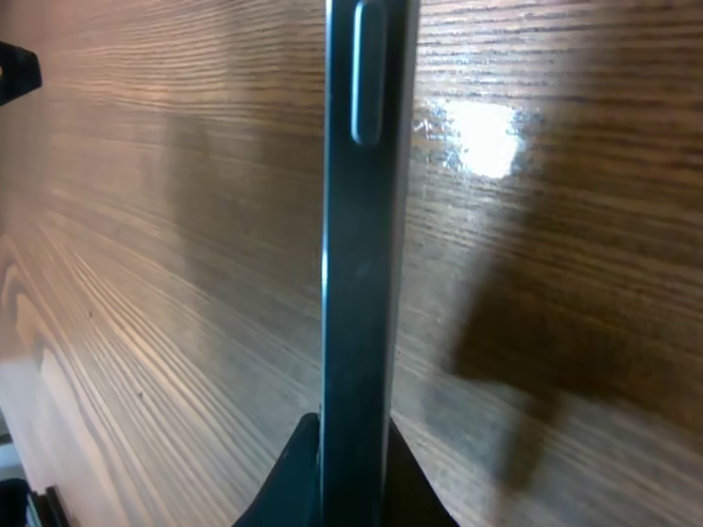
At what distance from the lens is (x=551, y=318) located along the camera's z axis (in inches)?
4.44

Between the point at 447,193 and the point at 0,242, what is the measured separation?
689 millimetres

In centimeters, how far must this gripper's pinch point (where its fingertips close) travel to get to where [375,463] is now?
2.8

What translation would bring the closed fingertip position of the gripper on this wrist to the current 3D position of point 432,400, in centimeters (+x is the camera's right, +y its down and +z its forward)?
(2.4, 0.5, 4.2)

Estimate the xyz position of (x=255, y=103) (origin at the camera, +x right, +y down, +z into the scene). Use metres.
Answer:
(-0.040, -0.068, 0.199)

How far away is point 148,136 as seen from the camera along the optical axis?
0.907ft

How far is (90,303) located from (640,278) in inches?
14.33

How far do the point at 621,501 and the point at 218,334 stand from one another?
171 millimetres

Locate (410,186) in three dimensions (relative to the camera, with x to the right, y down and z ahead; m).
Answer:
(0.018, -0.023, 0.142)

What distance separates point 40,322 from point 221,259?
35.7 cm

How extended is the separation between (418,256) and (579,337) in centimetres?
4.9

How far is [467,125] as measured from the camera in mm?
128

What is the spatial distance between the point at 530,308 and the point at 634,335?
23mm

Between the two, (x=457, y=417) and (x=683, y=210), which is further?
(x=457, y=417)

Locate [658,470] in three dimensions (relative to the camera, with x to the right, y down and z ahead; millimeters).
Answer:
(64, 43, 98)

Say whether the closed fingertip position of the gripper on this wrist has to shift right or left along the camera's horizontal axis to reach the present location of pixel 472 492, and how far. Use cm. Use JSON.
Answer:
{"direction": "right", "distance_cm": 3.3}

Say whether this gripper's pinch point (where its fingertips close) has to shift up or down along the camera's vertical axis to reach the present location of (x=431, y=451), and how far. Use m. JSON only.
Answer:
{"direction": "down", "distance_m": 0.020}

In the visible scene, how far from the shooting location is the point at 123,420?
0.31 m

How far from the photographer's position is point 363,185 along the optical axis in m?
0.06

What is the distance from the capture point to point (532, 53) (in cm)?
11.5

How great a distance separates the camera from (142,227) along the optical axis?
0.928 ft

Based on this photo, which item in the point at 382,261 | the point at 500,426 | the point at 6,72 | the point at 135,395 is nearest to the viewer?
the point at 382,261

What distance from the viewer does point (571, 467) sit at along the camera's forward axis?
11.0 cm

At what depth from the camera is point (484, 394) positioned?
0.13m

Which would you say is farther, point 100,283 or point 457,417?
point 100,283

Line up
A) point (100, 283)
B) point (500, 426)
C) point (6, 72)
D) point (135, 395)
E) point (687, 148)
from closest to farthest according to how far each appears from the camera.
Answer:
point (687, 148)
point (500, 426)
point (6, 72)
point (135, 395)
point (100, 283)
